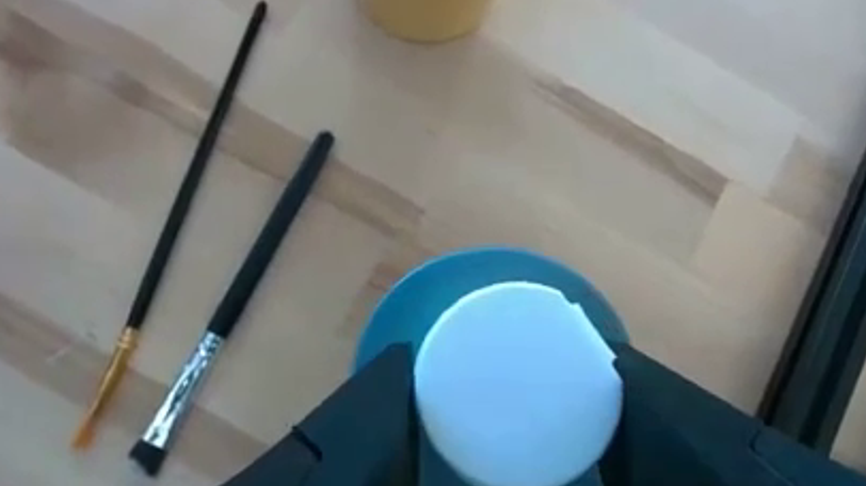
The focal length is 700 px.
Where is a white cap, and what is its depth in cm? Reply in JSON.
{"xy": [517, 380], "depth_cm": 9.0}
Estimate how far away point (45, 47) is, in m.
0.25
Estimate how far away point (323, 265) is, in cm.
25.0
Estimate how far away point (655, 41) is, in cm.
28.6
